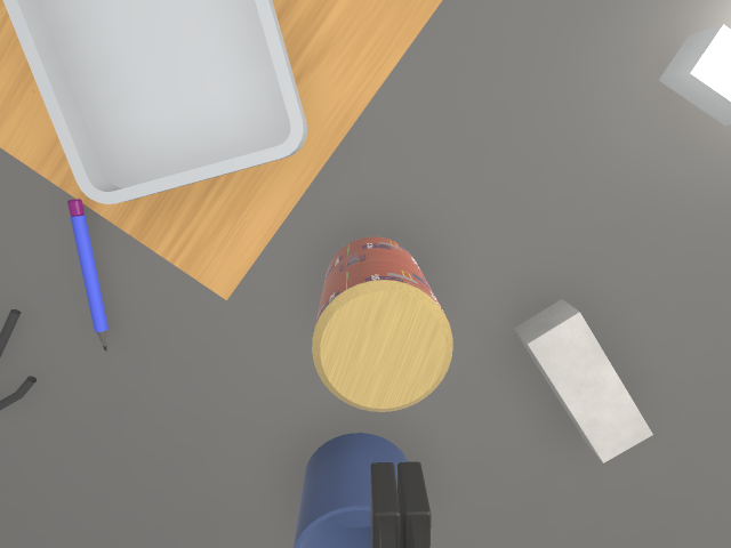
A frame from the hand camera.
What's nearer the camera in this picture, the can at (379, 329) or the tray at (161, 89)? The can.
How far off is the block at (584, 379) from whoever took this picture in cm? Approx. 33.7 cm.
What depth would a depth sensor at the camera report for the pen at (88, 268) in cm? Approx. 33.2 cm.
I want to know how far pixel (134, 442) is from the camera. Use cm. Approx. 37.4 cm.
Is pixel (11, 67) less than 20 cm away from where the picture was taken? No.
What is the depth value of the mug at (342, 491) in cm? Approx. 31.4 cm.
